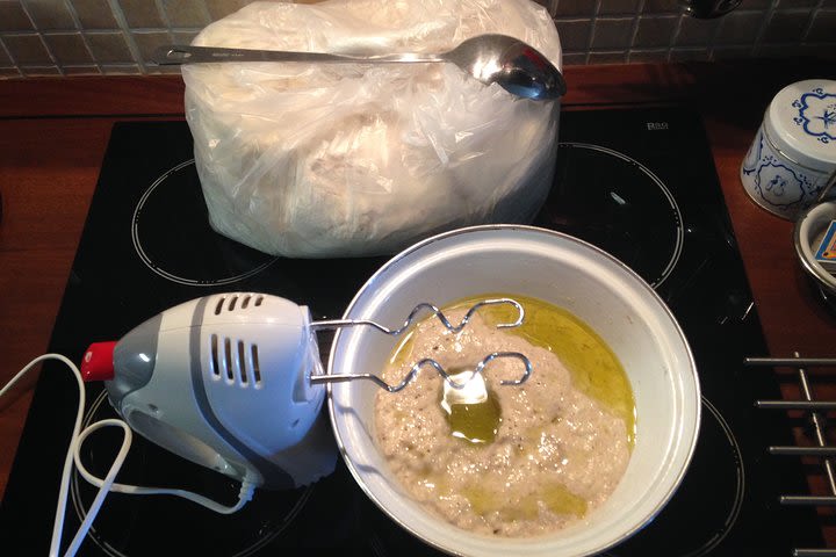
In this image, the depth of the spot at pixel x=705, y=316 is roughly 84.2cm.
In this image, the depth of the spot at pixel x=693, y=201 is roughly 90.7cm.
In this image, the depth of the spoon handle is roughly 80.6cm.
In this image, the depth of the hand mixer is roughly 64.8cm.
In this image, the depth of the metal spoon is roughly 80.5cm.
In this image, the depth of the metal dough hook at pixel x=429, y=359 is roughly 74.2cm.
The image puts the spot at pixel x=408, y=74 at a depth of 81.4cm.
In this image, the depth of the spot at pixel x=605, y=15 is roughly 93.1cm.
